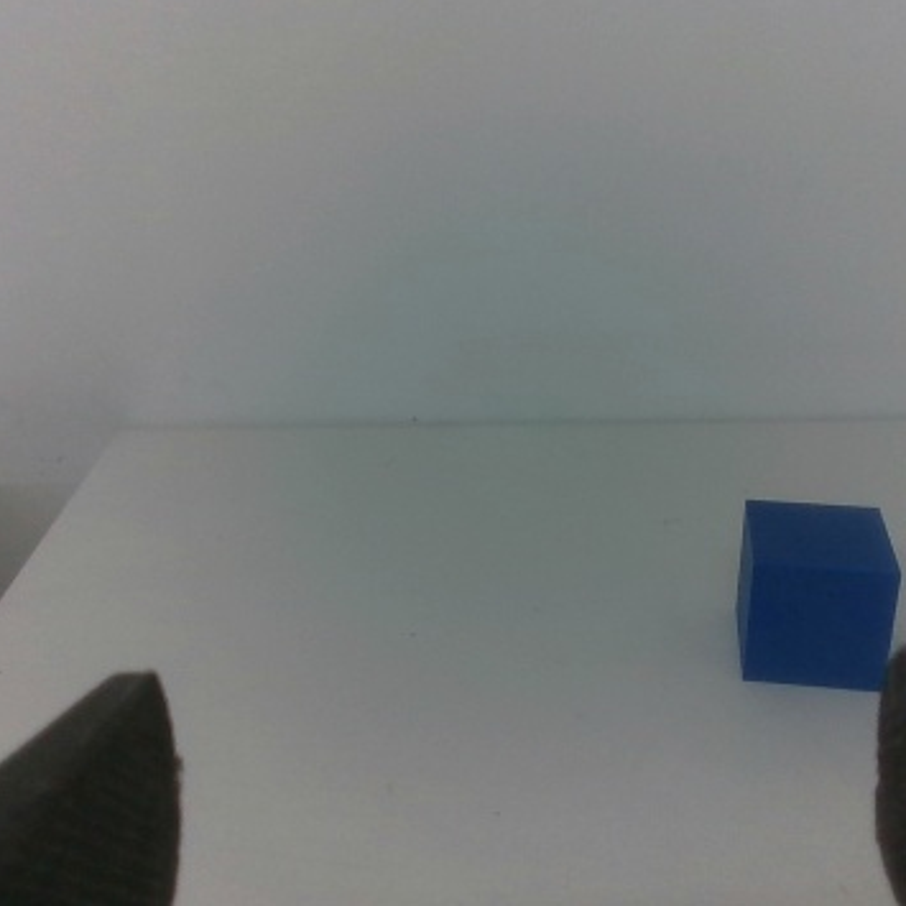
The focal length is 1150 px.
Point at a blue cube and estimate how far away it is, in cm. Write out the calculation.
Pixel: (817, 593)
Edges: (810, 684), (825, 506)
Size in pixels = √((825 - 810)² + (684 - 506)²) = 179 px
True size ≈ 6.7 cm
Distance = focal length · true size / size in pixels = 1150 · 6.7 / 179 = 43.0 cm
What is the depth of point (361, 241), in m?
0.606
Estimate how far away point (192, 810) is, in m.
0.376
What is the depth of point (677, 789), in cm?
38.2
